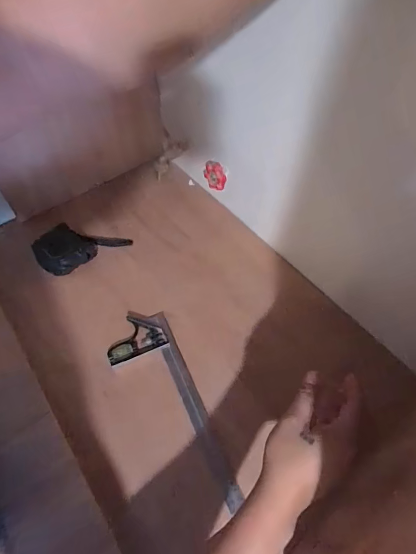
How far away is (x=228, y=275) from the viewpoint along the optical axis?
2.223 feet

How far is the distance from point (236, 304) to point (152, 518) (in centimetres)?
33.7

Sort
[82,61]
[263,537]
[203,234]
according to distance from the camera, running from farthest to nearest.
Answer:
[203,234] > [263,537] > [82,61]

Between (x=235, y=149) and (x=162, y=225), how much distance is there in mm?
201

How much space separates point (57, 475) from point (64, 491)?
2.2 centimetres

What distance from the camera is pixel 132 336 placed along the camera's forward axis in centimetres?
59.7

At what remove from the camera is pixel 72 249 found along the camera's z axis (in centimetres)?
64.5

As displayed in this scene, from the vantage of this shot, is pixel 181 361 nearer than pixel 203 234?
Yes

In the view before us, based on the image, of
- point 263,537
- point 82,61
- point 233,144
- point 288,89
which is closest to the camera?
point 82,61

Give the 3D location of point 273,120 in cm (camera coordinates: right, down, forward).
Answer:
(10.3, -24.7, 58.0)

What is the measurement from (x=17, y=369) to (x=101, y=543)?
272 millimetres

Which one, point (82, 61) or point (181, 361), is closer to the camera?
point (82, 61)

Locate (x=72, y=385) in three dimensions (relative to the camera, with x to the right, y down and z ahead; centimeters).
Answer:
(-20.3, 16.4, 55.7)

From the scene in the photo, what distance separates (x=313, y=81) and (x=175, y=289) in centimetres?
38.8

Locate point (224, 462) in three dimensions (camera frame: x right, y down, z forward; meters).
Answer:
(0.022, 0.257, 0.506)

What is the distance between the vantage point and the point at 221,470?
1.637 feet

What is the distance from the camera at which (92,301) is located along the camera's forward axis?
2.095 feet

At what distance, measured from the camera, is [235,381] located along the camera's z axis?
0.572m

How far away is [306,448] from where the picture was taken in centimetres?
35.7

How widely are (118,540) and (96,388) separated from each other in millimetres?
198

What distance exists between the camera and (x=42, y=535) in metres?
0.450

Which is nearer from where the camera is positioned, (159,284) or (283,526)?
(283,526)

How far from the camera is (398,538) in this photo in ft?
0.886
